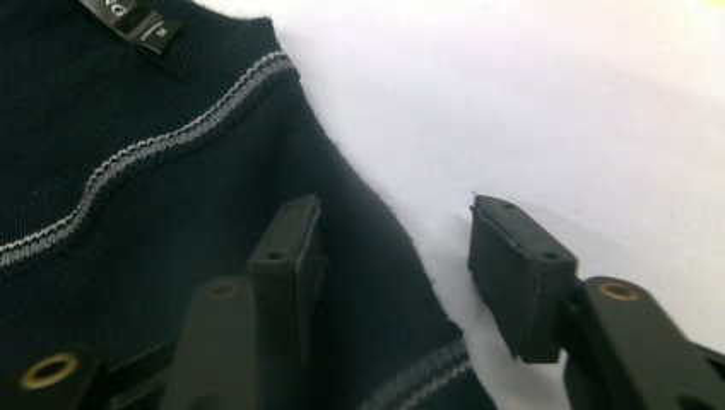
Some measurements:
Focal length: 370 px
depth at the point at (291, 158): 116 mm
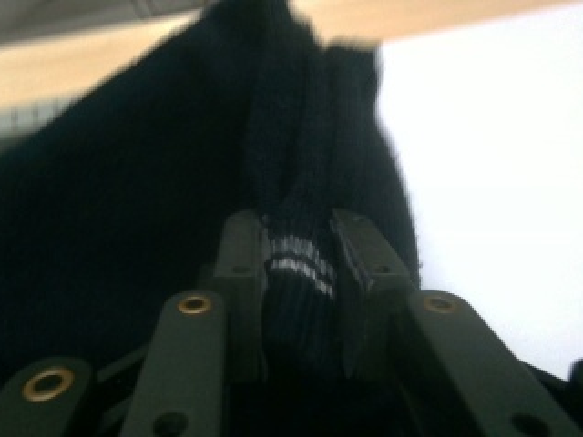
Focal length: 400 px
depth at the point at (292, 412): 93 mm
